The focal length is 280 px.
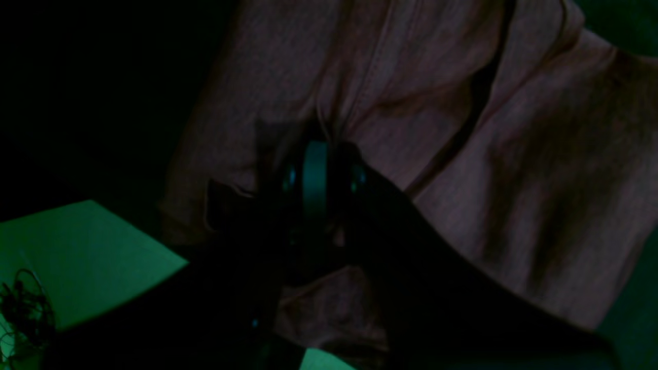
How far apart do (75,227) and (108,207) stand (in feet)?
4.266

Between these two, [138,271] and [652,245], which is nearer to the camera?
[652,245]

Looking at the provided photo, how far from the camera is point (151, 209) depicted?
18.7 centimetres

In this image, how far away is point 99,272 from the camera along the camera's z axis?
1.169 m

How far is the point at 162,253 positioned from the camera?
3.565 ft

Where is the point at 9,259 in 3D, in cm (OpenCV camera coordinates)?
(-146.1, 33.9, 125.5)

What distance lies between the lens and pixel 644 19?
114 millimetres

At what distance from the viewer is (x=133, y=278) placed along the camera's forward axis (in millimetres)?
1143

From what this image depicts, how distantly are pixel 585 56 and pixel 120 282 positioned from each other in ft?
4.922

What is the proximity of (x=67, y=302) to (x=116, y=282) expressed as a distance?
0.333 meters

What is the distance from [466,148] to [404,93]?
0.035 metres

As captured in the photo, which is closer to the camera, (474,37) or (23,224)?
(474,37)

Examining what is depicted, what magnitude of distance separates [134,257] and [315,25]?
1.313 meters

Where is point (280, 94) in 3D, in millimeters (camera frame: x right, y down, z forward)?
(-21, -38, 118)

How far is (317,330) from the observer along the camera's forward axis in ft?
0.463

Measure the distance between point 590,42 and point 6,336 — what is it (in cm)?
208.8

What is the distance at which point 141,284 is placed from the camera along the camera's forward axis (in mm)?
1144

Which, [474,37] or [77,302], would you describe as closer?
[474,37]

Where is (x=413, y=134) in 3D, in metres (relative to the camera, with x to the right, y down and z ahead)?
(0.035, -0.022, 0.119)

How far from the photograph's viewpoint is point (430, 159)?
12.1 centimetres

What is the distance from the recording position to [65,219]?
113.4 cm
